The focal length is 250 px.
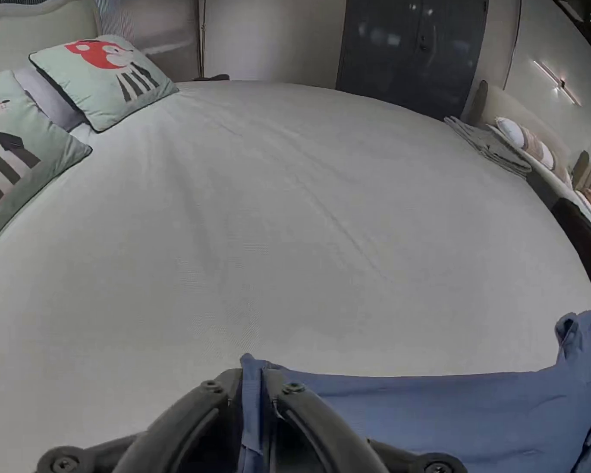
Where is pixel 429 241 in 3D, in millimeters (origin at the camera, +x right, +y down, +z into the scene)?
(176, 2, 296)

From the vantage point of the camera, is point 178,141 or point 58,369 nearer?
point 58,369

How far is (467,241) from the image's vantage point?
314 mm

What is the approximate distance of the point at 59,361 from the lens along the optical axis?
0.124m

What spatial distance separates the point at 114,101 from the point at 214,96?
31.2cm

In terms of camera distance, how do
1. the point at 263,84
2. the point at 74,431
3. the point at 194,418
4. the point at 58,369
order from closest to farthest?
the point at 194,418, the point at 74,431, the point at 58,369, the point at 263,84

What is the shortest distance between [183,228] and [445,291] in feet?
0.992

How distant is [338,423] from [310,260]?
186 mm

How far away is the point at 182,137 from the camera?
1.409 ft

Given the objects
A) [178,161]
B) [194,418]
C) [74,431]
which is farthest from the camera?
[178,161]

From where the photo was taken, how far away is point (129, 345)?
153 millimetres

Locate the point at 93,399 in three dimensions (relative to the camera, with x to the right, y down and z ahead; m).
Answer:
(-0.153, 0.123, 0.114)

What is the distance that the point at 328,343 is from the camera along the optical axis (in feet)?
0.603

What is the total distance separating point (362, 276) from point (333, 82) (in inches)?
100.41

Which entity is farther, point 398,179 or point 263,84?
point 263,84

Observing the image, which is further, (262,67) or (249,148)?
(262,67)

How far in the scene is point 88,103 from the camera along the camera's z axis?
1.445ft

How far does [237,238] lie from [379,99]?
2.664 m

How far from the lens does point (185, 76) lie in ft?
5.655

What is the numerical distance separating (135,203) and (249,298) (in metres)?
0.209

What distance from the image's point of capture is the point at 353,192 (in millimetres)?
345

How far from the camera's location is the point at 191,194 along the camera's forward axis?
297mm

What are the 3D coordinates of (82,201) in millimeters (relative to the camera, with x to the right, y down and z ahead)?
(-314, -65, 271)
